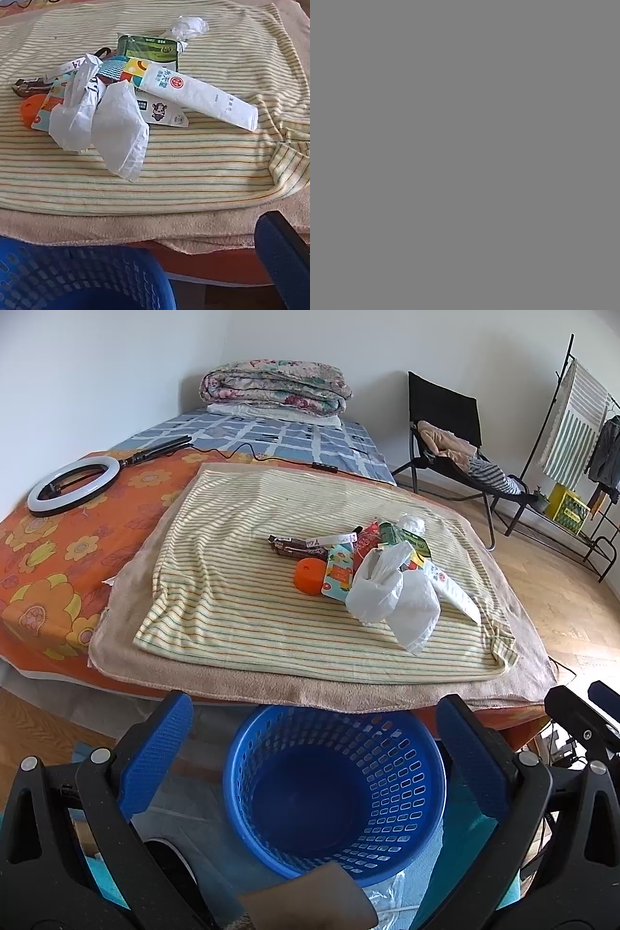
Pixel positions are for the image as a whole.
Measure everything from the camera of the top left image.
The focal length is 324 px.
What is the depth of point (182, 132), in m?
0.339
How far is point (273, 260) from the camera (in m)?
0.087
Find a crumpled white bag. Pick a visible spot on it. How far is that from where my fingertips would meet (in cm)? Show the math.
Where the fingertips would meet: pixel (121, 204), depth ~ 12.9 cm
Crumpled white bag: pixel (100, 128), depth ~ 30.6 cm
Ahead = object depth - fingertip depth = 30.6 - 12.9 = 17.7 cm
Right of the fingertips ~ -1.8 cm
Down from the fingertips ~ -2.4 cm
Total distance = sqrt(ahead**2 + right**2 + down**2) = sqrt(17.7**2 + (-1.8)**2 + (-2.4)**2) = 18.0 cm
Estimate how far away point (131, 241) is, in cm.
25.6
